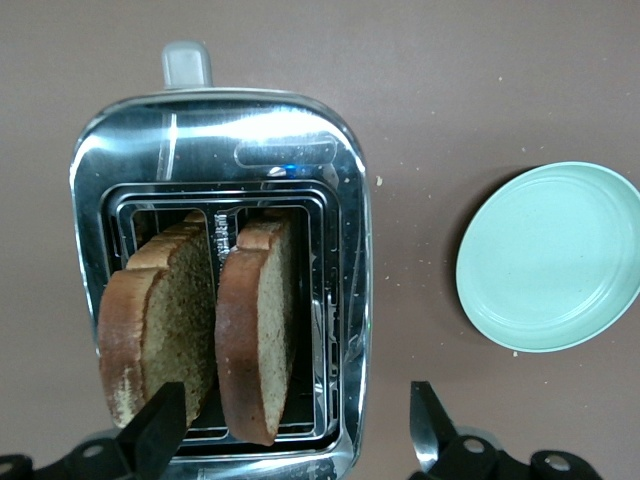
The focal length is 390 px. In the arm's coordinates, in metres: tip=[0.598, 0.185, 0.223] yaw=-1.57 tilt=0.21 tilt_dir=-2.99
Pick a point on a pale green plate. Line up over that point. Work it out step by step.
Pale green plate: at (547, 272)
Going straight down, the gripper lands at: (301, 323)
Error right in the picture ≈ 0.253 m
Error up in the picture ≈ -0.044 m (measured in the arm's xy plane; from this camera angle, the point appears above the landing spot)
Picture right, in the arm's axes = (cos(yaw), sin(yaw)) = (cos(-1.57), sin(-1.57)) = (0.001, -1.000)
Picture up, in the arm's axes = (-sin(yaw), cos(yaw)) = (1.000, 0.001)
Move = error right × picture right + error up × picture up = 0.253 × (0.001, -1.000) + (-0.044) × (1.000, 0.001) = (-0.044, -0.253) m
New position = tip + move = (0.598, 0.185) + (-0.044, -0.253) = (0.554, -0.068) m
Length of the move = √((-0.044)² + (-0.253)²) = 0.257 m
Already lined up (within 0.02 m)? 0.257 ≥ 0.02, so no
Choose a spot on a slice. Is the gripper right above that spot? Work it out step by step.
Slice: at (258, 277)
Going straight down, the gripper lands at: (301, 323)
Error right in the picture ≈ -0.017 m
Error up in the picture ≈ 0.044 m
Picture right, in the arm's axes = (cos(yaw), sin(yaw)) = (cos(-1.57), sin(-1.57)) = (0.001, -1.000)
Picture up, in the arm's axes = (-sin(yaw), cos(yaw)) = (1.000, 0.001)
Move = error right × picture right + error up × picture up = -0.017 × (0.001, -1.000) + 0.044 × (1.000, 0.001) = (0.044, 0.017) m
New position = tip + move = (0.598, 0.185) + (0.044, 0.017) = (0.642, 0.202) m
Length of the move = √(0.044² + 0.017²) = 0.047 m
Lined up (within 0.02 m)? 0.047 ≥ 0.02, so no
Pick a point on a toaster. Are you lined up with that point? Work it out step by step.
Toaster: at (225, 154)
Going straight down, the gripper lands at: (301, 323)
Error right in the picture ≈ -0.033 m
Error up in the picture ≈ 0.095 m
Picture right, in the arm's axes = (cos(yaw), sin(yaw)) = (cos(-1.57), sin(-1.57)) = (0.001, -1.000)
Picture up, in the arm's axes = (-sin(yaw), cos(yaw)) = (1.000, 0.001)
Move = error right × picture right + error up × picture up = -0.033 × (0.001, -1.000) + 0.095 × (1.000, 0.001) = (0.095, 0.033) m
New position = tip + move = (0.598, 0.185) + (0.095, 0.033) = (0.693, 0.218) m
Length of the move = √(0.095² + 0.033²) = 0.101 m
Lined up (within 0.02 m)? 0.101 ≥ 0.02, so no
